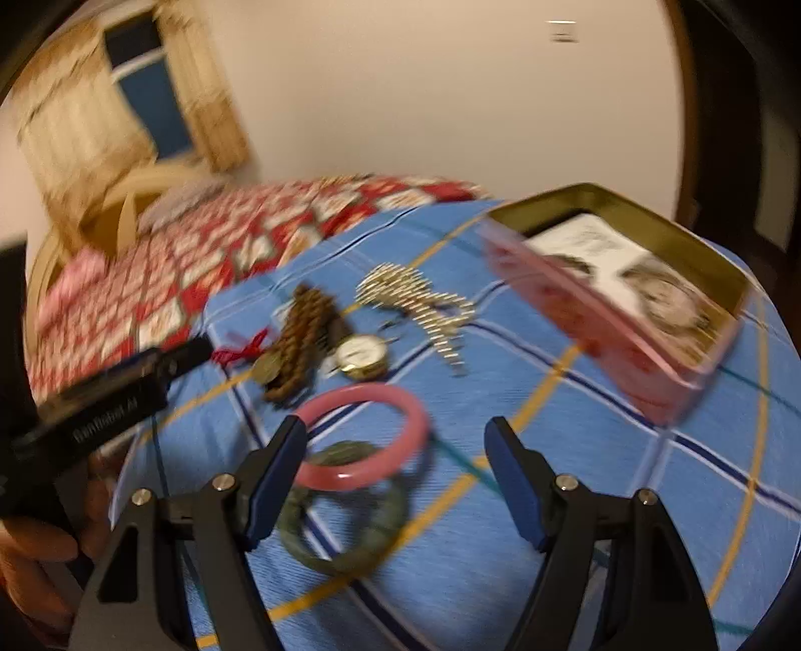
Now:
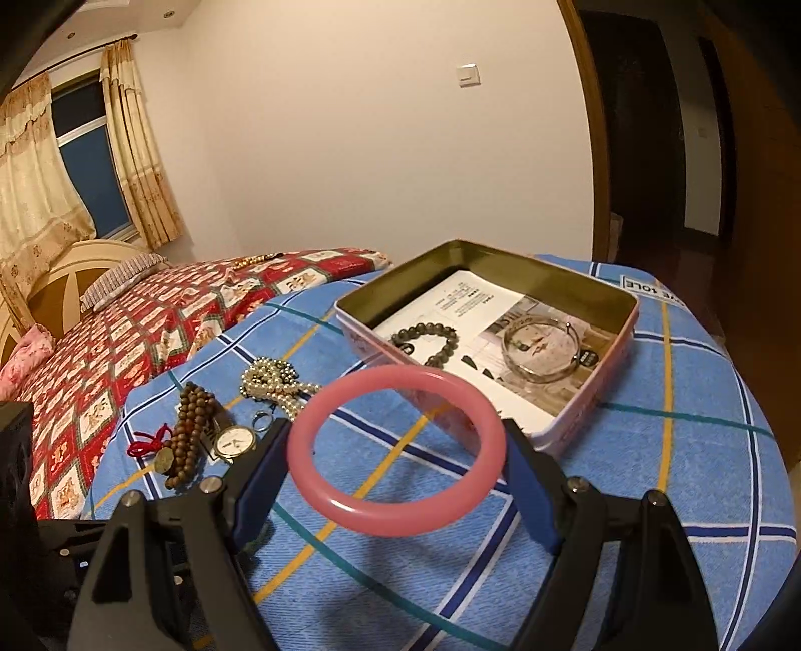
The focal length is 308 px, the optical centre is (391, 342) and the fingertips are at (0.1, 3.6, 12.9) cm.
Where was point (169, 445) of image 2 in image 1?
[273, 351]
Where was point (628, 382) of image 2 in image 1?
[736, 353]
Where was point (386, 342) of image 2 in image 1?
[548, 260]
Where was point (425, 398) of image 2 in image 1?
[584, 324]
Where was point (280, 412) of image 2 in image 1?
[410, 325]
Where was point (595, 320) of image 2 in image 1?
[709, 291]
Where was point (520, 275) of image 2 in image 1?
[645, 232]
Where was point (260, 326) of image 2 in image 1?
[374, 235]
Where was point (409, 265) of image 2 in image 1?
[538, 198]
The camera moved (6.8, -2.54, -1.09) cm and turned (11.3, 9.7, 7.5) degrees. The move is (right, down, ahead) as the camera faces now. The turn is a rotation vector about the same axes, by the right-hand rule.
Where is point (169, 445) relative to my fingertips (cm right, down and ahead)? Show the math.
In image 1: (273, 351)
Lens distortion: too large to triangulate
Depth: about 18.7 cm
Right of the camera: about -17.6 cm
Down from the camera: about 8.1 cm
Offset = (right, down, depth) - fingertips = (-17.6, 8.1, 18.7) - (0.1, 3.6, 12.9) = (-17.7, 4.5, 5.8) cm
Would the fingertips close on that exact spot? no
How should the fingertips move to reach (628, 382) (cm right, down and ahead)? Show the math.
In image 1: (736, 353)
Lens distortion: too large to triangulate
Depth: about 16.5 cm
Right of the camera: about 16.4 cm
Down from the camera: about 2.7 cm
Offset = (right, down, depth) - fingertips = (16.4, 2.7, 16.5) - (0.1, 3.6, 12.9) = (16.3, -0.9, 3.6) cm
Would the fingertips close on that exact spot? no
